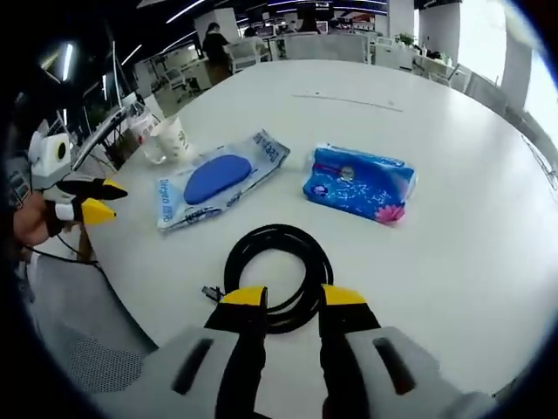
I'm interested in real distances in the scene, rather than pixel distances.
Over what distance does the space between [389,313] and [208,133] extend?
0.460 meters

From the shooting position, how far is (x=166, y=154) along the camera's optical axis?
0.988 feet

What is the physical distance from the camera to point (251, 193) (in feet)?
0.814

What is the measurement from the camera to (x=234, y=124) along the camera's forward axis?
0.382 meters

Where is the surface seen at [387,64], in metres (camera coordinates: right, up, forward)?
(1.548, 2.170, 1.909)

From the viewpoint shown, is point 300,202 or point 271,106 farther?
point 271,106

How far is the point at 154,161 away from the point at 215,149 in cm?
17.7

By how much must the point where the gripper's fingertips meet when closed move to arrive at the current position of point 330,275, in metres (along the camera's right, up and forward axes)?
(0.030, -0.013, 0.038)

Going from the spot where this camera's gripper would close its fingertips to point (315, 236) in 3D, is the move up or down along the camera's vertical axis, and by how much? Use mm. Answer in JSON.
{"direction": "up", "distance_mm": 20}

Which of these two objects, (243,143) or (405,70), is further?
(405,70)

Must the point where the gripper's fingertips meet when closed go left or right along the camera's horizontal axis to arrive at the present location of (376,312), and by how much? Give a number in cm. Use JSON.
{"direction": "right", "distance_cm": 7.4}

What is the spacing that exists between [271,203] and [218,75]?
3982 mm

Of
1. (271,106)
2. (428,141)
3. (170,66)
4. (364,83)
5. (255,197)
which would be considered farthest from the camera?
(170,66)

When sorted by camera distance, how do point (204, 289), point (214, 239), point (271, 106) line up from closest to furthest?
point (204, 289) → point (214, 239) → point (271, 106)

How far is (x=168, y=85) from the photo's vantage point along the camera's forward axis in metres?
3.244

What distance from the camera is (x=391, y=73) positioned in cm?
59.2

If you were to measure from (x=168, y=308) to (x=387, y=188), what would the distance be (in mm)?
308

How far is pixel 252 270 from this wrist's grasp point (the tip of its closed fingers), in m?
0.076

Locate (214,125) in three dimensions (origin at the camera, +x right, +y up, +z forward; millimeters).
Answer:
(-180, 196, 400)

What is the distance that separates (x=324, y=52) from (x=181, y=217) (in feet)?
3.736

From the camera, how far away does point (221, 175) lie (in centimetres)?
26.4

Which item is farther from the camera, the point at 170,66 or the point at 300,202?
the point at 170,66

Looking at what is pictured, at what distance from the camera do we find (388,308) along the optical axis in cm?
13.9

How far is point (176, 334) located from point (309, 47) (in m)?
1.301

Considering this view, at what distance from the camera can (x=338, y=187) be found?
8.92 inches

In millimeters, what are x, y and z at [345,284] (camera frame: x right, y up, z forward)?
(57, -78, 163)

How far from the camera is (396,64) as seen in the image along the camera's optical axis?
1.876 meters
